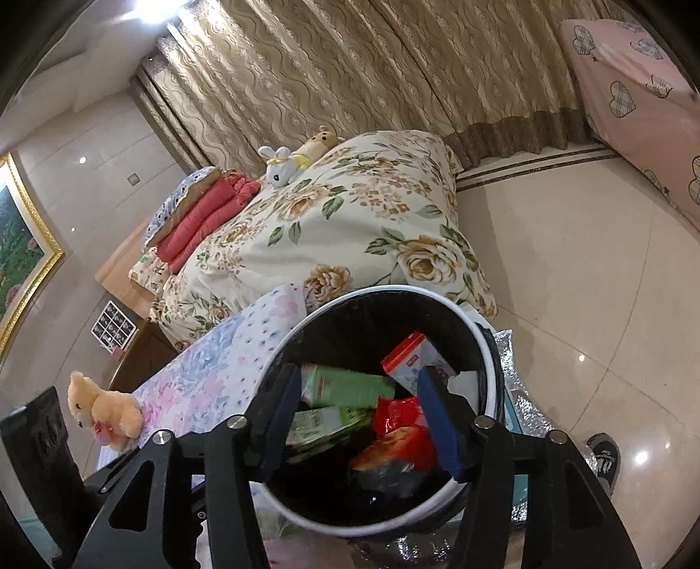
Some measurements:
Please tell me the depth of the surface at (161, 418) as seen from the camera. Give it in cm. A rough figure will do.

The camera is 37cm from the surface at (161, 418).

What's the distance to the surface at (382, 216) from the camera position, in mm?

About 561mm from the camera.

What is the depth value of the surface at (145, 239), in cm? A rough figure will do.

I'd say 104cm.

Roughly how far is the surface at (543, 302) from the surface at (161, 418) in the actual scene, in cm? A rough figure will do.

~97cm

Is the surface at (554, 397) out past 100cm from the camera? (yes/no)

no

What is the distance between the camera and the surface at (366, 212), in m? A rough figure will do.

I'd estimate 0.57m.

